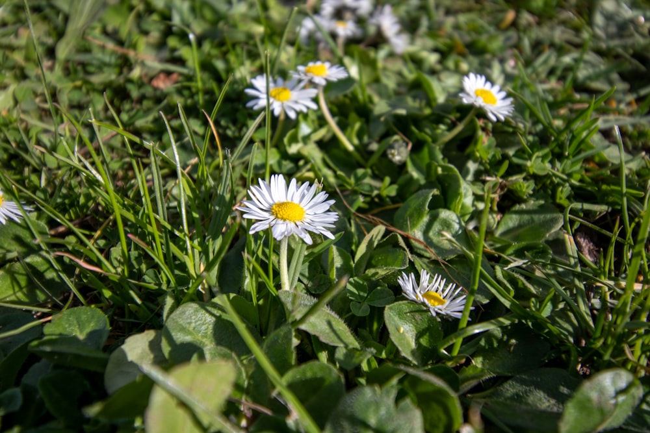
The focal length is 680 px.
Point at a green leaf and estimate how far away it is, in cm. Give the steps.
Location: (199, 333)
Edge pixels: (162, 334), (255, 332)
Size in pixels = sqrt((255 - 162)^2 + (334 - 332)^2) = 93 px
Actual size: about 1.9 cm
Distance = focal length * actual size / size in pixels = 680 * 1.9 / 93 = 13.9 cm
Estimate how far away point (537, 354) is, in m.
0.14
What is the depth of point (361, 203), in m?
0.18
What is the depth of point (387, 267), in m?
0.16
